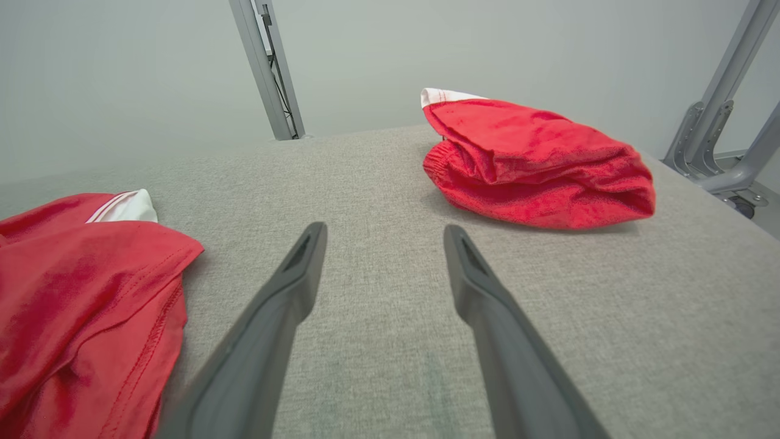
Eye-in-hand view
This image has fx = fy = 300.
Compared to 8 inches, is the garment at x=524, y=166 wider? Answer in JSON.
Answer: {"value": false}
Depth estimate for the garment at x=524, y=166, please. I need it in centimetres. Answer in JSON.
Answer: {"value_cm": 19.2}
